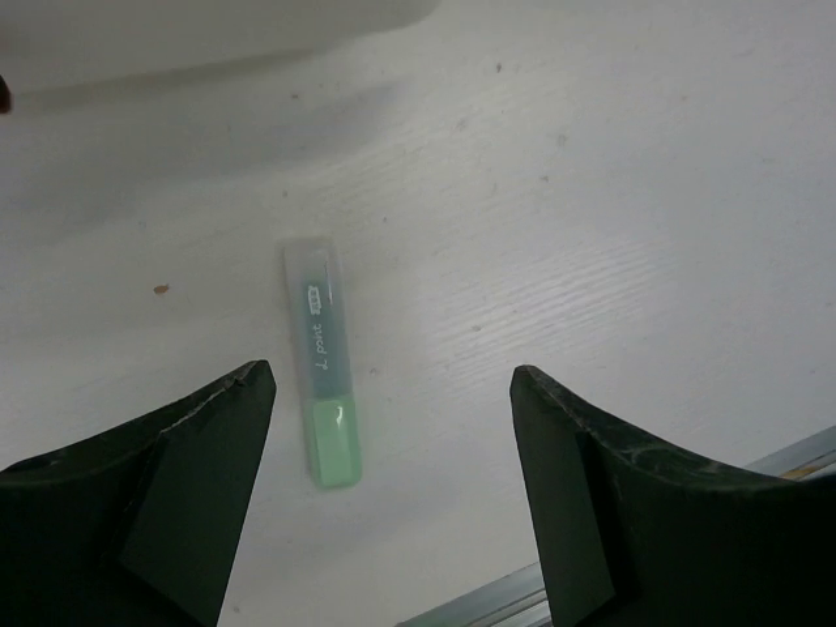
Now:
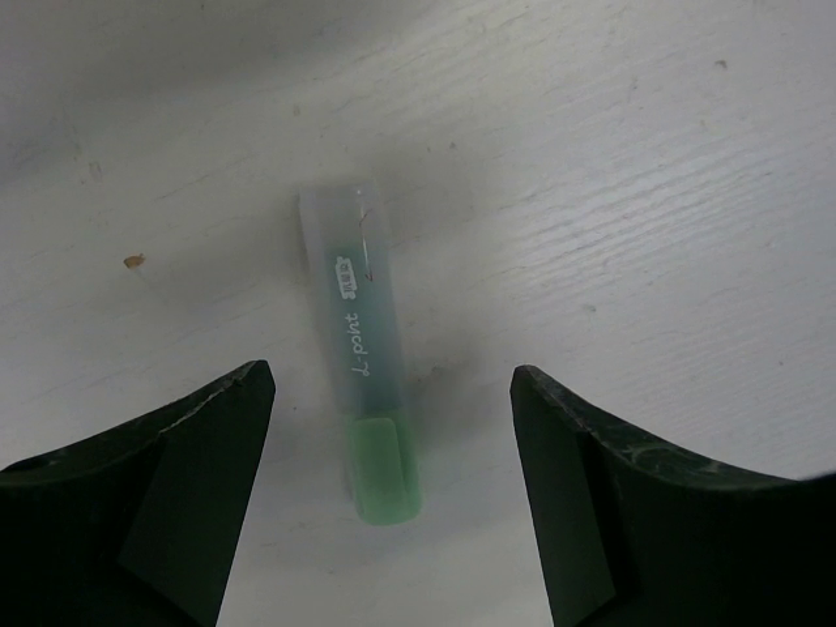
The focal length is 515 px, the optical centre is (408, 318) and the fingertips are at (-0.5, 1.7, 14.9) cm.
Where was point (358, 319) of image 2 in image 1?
[321, 328]
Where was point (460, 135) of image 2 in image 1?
[389, 213]
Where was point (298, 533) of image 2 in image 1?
[265, 505]
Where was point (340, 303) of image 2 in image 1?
[309, 318]
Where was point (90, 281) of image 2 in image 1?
[126, 303]
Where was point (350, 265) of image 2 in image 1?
[317, 291]
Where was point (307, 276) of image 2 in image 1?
[286, 302]
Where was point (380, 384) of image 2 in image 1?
[335, 376]
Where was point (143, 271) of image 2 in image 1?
[166, 296]
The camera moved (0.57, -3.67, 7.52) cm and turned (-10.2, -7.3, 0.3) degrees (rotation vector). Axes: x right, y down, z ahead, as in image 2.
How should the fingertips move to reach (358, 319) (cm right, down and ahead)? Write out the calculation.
Match in image 1: (321, 328)
Lens distortion: small
Without the rotation = (321, 328) rotated by (10.2, 7.3, -0.3) degrees = (387, 236)
Parallax in y = 236 − 319 = -83 px
Pixels from centre = 236 − 318 = -82 px
Depth = (focal length × move down − pixels from centre × move ahead) / parallax = (515 × (-3.67) − (-82) × 7.52) / (-83) = (-1890.05 − (-616.64)) / (-83) = -1273.41 / (-83) = 15.3 cm
Right of the camera = (x − centre x) × depth / focal length = (358 − 408) × 15.3 / 515 = -1.5 cm
Down from the camera = (y − centre y) × depth / focal length = (319 − 318) × 15.3 / 515 = 0.0 cm
Offset = (right, down, depth) − fingertips = (-1.5, 0.0, 15.3) − (-0.5, 1.7, 14.9) = (-1.0, -1.7, 0.4) cm
Between the fingers? maybe
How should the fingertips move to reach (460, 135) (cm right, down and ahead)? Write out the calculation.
Match in image 1: (389, 213)
Lens distortion: small
Without the rotation = (389, 213) rotated by (10.2, 7.3, -0.3) degrees = (455, 112)
Parallax in y = 112 − 135 = -23 px
Pixels from centre = 112 − 318 = -206 px
Depth = (focal length × move down − pixels from centre × move ahead) / parallax = (515 × (-3.67) − (-206) × 7.52) / (-23) = (-1890.05 − (-1549.12)) / (-23) = -340.93 / (-23) = 14.8 cm
Right of the camera = (x − centre x) × depth / focal length = (460 − 408) × 14.8 / 515 = 1.5 cm
Down from the camera = (y − centre y) × depth / focal length = (135 − 318) × 14.8 / 515 = -5.3 cm
Offset = (right, down, depth) − fingertips = (1.5, -5.3, 14.8) − (-0.5, 1.7, 14.9) = (2.0, -7.0, -0.1) cm
Between the fingers? no
